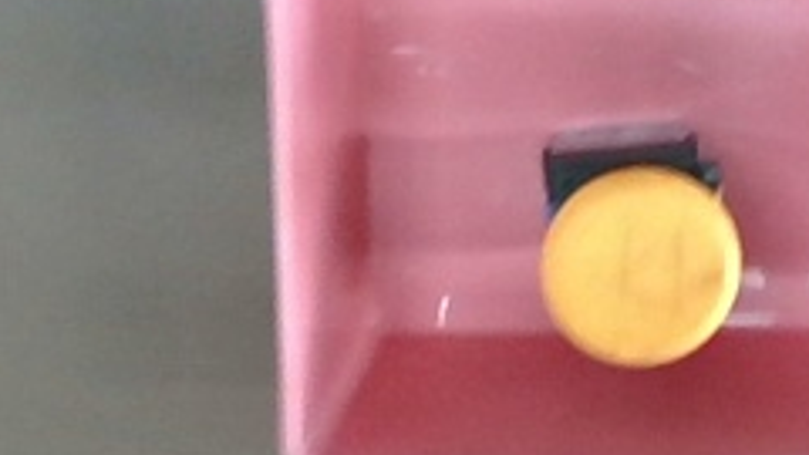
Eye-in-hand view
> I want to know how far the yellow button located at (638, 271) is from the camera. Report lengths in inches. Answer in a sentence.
The camera is separated from the yellow button located at (638, 271) by 10.1 in.
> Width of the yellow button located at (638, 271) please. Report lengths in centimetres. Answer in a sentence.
The yellow button located at (638, 271) has a width of 3.9 cm.
